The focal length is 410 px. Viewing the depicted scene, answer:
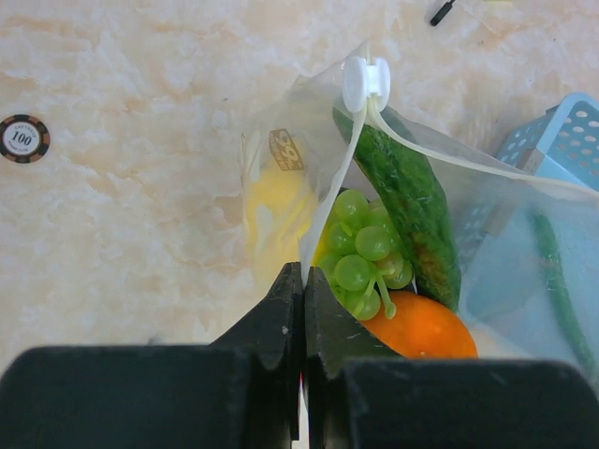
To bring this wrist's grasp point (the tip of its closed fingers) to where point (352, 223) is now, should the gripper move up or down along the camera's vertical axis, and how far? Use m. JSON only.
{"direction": "up", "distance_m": 0.020}

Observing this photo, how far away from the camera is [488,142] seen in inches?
15.88

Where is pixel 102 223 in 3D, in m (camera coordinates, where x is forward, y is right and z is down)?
(0.339, -0.165, -0.001)

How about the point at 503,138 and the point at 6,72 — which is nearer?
the point at 6,72

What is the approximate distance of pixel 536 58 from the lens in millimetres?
416

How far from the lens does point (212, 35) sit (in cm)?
35.9

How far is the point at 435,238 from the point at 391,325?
6.0 centimetres

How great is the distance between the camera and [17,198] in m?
0.33

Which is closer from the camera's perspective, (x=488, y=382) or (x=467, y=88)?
(x=488, y=382)

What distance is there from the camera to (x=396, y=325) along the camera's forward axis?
0.23m

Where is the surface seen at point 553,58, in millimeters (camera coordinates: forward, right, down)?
(420, 268, -175)

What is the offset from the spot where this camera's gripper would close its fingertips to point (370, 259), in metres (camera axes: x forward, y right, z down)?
(0.067, 0.037, -0.001)

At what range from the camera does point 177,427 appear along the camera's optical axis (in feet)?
0.10

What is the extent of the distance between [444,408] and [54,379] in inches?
1.22

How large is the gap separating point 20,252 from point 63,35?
184mm

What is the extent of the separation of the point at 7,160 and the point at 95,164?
68mm

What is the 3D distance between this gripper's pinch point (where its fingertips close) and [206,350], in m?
0.12

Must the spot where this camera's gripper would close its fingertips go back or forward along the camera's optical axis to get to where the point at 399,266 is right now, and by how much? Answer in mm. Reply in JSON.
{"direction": "forward", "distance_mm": 73}

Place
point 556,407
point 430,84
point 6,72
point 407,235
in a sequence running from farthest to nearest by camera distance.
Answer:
point 430,84
point 6,72
point 407,235
point 556,407

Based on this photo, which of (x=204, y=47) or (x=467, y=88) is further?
(x=467, y=88)

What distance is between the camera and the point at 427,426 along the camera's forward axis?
3.0 cm

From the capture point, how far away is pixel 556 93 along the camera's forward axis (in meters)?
0.42

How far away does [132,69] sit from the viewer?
34.6cm

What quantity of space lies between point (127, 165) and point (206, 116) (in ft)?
0.26

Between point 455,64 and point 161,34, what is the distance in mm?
280

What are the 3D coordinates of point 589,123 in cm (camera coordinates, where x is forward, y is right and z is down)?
(34.2, 24.9, -8.6)

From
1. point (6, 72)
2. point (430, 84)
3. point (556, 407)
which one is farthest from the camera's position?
point (430, 84)
